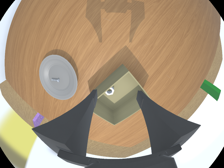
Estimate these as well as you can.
Estimate, in the real 3D scene, the distance from the nut at 110,92 to the bolt at 55,80. About 19 centimeters
Measure the plate at 57,72 to the bin at 120,97, straight line. About 23 centimeters
Estimate how far from the lens the bolt at 55,80 is. About 22 centimeters
Is the surface at 184,104 or is the nut at 110,92 the farther one from the camera? The surface at 184,104
In the actual world, the surface at 156,41 is how far from the surface at 184,104? About 43 centimeters
I want to know how far the bin at 120,97 is from the camera. About 27 centimeters
Between the surface at 106,139 and the surface at 137,91, how far is it? About 38 centimeters
